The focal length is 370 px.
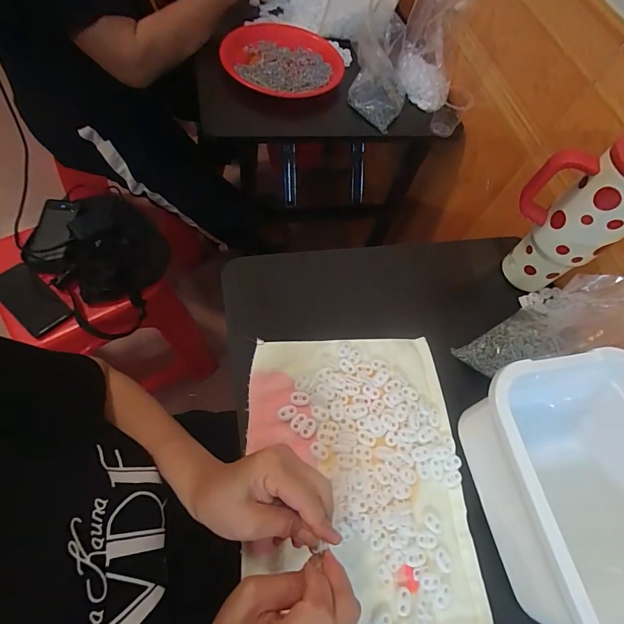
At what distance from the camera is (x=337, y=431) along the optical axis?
41.4 centimetres

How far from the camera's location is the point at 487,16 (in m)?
0.64

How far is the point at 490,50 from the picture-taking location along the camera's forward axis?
0.67m

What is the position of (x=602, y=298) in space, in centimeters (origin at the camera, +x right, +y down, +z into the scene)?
(29.2, -1.4, 37.2)

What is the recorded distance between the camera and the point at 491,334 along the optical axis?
1.573ft

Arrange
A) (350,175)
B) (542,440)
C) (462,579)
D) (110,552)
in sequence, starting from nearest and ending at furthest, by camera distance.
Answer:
(110,552)
(462,579)
(542,440)
(350,175)

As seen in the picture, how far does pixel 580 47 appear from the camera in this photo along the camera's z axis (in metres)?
0.53

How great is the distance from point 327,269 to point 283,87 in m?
0.43

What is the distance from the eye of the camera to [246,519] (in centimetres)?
28.3

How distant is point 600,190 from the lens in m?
0.41

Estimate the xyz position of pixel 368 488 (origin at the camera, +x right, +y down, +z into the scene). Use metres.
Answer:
(0.060, 0.188, 0.393)

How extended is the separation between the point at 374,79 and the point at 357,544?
752 mm

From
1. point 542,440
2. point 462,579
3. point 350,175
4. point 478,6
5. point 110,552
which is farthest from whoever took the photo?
point 350,175

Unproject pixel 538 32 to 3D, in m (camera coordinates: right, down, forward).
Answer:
(0.352, -0.434, 0.575)

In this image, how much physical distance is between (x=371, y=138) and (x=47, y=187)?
828mm

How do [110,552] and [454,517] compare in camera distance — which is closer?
[110,552]

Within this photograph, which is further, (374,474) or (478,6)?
(478,6)

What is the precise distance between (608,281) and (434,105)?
56.1 cm

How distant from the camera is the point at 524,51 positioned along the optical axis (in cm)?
60.7

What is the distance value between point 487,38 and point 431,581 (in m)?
0.83

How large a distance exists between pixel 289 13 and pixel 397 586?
43.34 inches

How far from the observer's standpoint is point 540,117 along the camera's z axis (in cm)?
57.3
